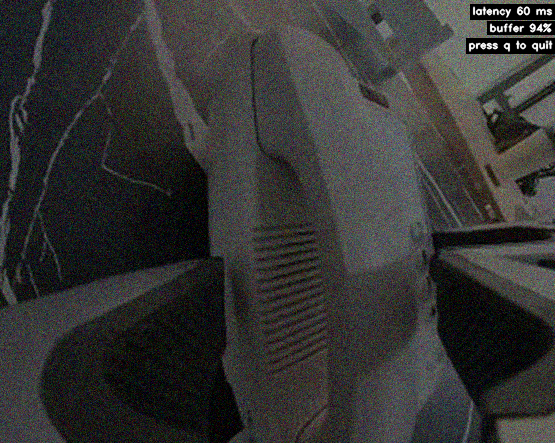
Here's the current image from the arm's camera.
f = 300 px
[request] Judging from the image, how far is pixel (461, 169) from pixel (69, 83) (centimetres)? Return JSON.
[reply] {"estimate_cm": 64.7}
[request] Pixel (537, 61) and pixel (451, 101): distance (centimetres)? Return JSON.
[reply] {"estimate_cm": 215.4}
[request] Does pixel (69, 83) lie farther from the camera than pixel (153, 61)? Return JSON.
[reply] {"estimate": false}
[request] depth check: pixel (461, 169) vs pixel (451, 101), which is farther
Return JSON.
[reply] {"estimate": "pixel (451, 101)"}
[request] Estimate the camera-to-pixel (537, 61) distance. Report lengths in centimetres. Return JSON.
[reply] {"estimate_cm": 168.6}
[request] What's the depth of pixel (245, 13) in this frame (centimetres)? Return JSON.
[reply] {"estimate_cm": 24.8}
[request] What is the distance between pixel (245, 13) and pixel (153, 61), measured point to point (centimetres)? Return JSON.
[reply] {"estimate_cm": 14.0}
